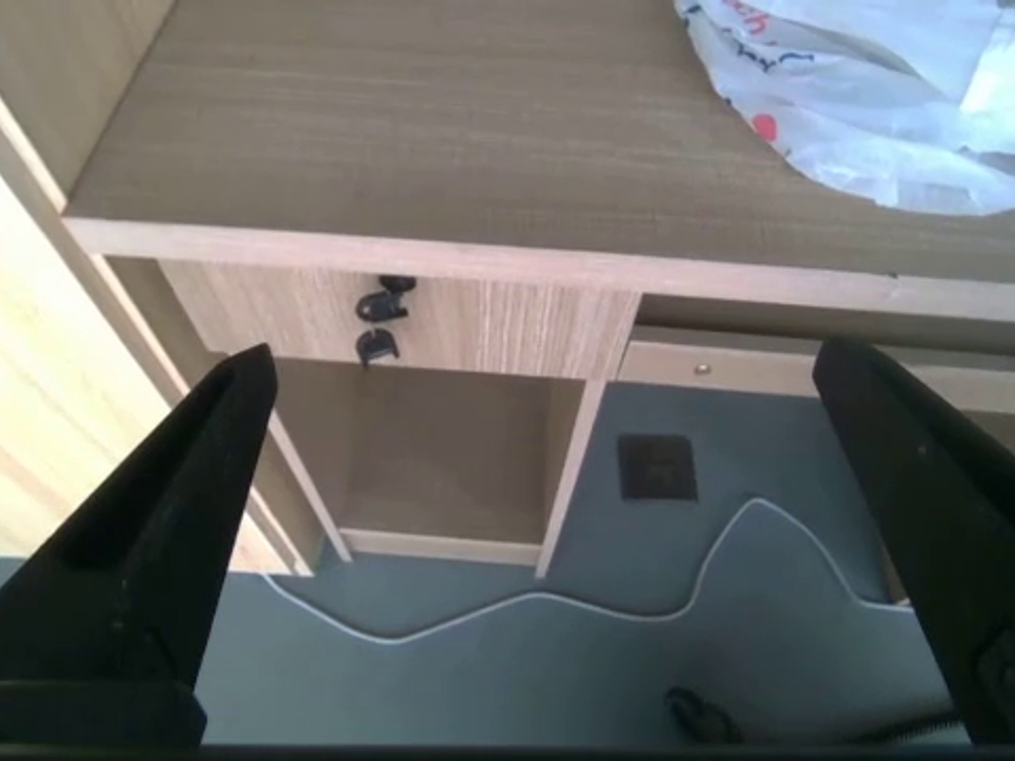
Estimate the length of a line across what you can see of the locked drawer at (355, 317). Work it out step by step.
Physical span ≈ 29.2 cm
Opposite edges: (182, 305), (627, 336)
Span in pixels = √((627 − 182)² + (336 − 305)²) = 446 px
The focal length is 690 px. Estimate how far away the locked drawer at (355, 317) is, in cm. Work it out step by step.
Depth = focal length × physical span ÷ span in pixels = 690 × 29.2 ÷ 446 = 45.2 cm
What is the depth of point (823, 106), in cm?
37.2
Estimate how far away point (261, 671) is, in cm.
93.7
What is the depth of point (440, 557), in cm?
97.0
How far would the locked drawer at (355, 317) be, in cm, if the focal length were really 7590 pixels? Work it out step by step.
Depth = focal length × physical span ÷ span in pixels = 7590 × 29.2 ÷ 446 = 496.9 cm
